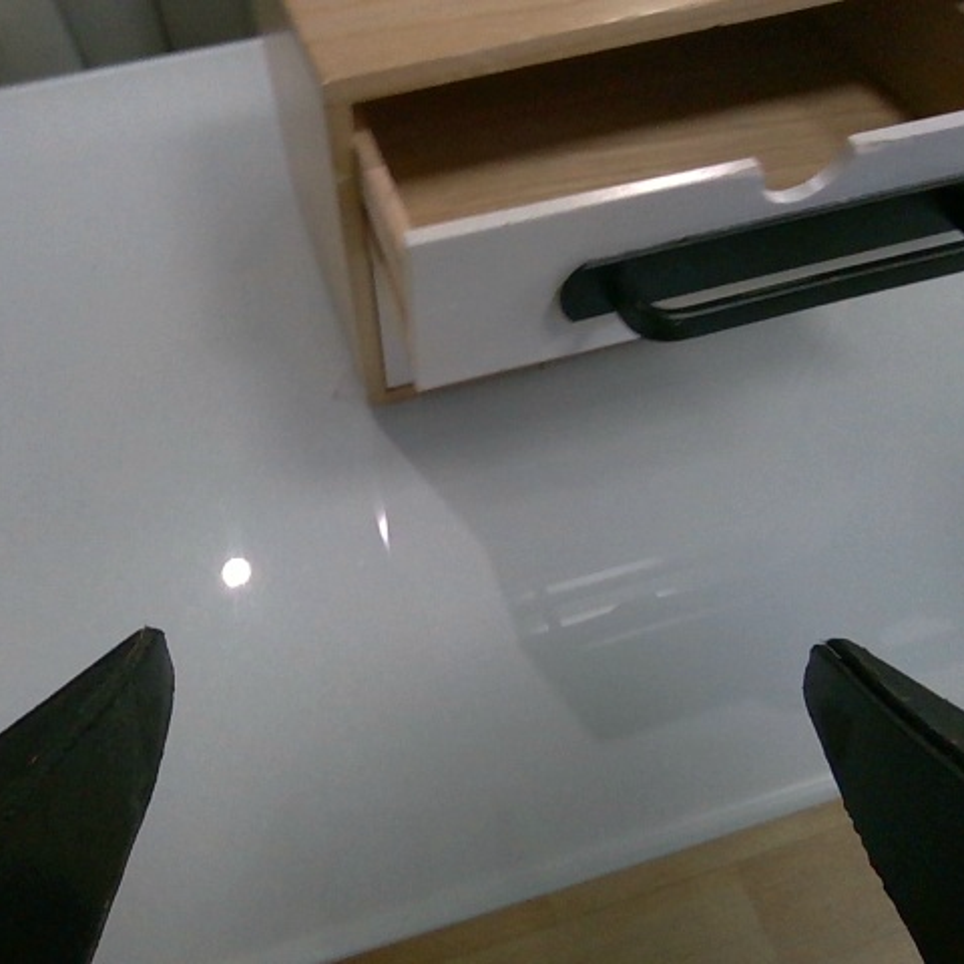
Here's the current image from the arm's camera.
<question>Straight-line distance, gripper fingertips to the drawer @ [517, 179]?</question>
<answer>around 339 millimeters</answer>
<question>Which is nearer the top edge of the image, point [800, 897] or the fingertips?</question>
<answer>the fingertips</answer>
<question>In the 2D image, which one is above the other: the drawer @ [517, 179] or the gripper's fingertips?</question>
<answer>the drawer @ [517, 179]</answer>
